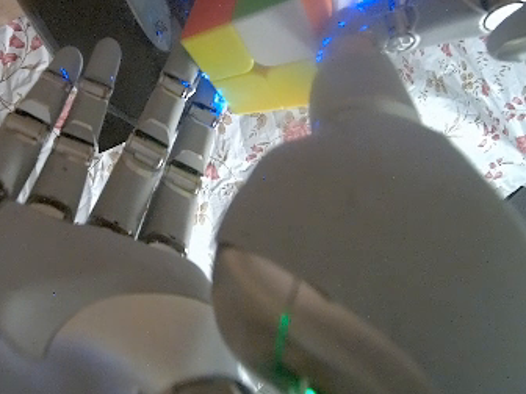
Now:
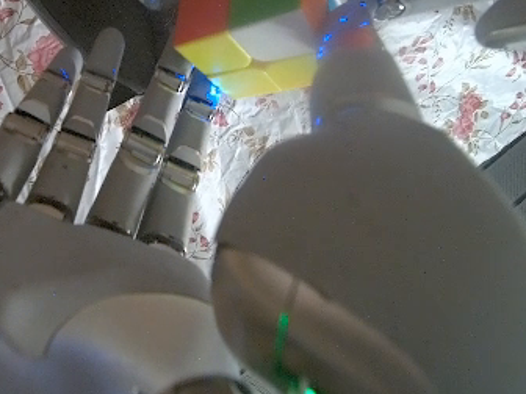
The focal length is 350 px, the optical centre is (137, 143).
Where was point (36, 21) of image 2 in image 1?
[39, 65]
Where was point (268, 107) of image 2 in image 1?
hidden
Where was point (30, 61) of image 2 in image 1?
hidden
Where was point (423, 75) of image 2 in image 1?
hidden
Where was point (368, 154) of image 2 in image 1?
on the gripper
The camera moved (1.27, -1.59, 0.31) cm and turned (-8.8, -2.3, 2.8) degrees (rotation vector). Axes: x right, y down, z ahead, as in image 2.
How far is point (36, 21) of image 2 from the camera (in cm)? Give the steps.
In image 1: (39, 65)
Lens distortion: small, but non-square pixels can throw off triangulation
Depth: about 56.3 cm
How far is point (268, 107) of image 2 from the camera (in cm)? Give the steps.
In image 1: hidden, so can't triangulate
Depth: about 66.0 cm
